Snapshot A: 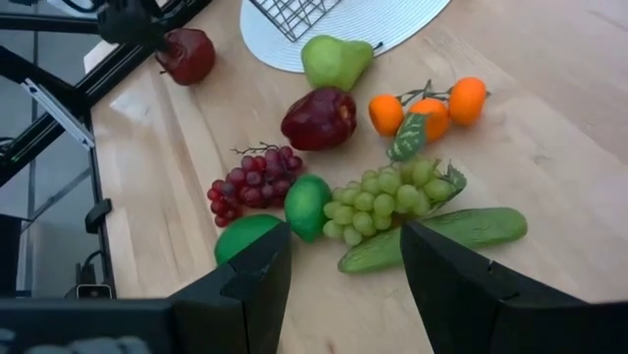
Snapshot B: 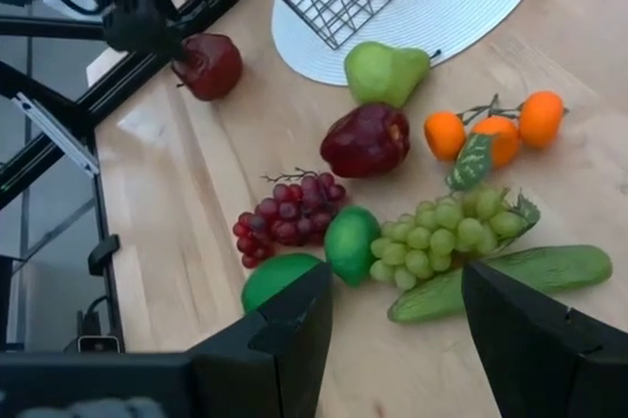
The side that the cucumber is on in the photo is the right.
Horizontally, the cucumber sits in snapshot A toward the right.
